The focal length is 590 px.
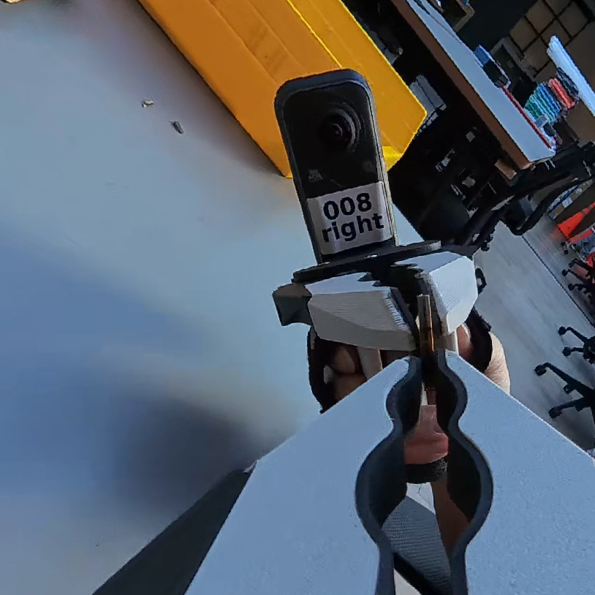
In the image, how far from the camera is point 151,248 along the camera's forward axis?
371 millimetres

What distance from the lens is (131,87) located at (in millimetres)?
486

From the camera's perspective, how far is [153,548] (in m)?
0.084

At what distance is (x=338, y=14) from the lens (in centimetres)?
71.5

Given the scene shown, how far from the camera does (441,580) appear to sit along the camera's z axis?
18.39 inches

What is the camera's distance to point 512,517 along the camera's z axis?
0.077 metres

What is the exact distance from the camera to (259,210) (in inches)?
19.49
